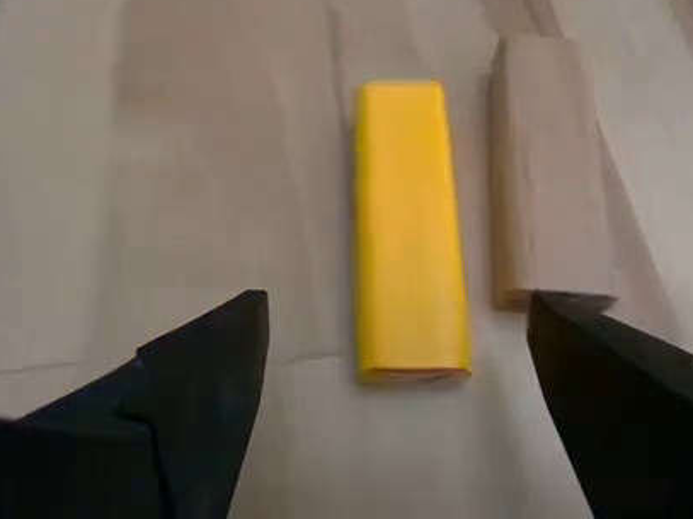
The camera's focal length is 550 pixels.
Q: If you cut the picture in two and binned the half without the tan block at 550,171, which half, left or right, did you bin?
A: left
Q: If you average the pixel positions of the tan block at 550,171 and the yellow block at 411,252, is the result to the left or right of the yellow block at 411,252?
A: right
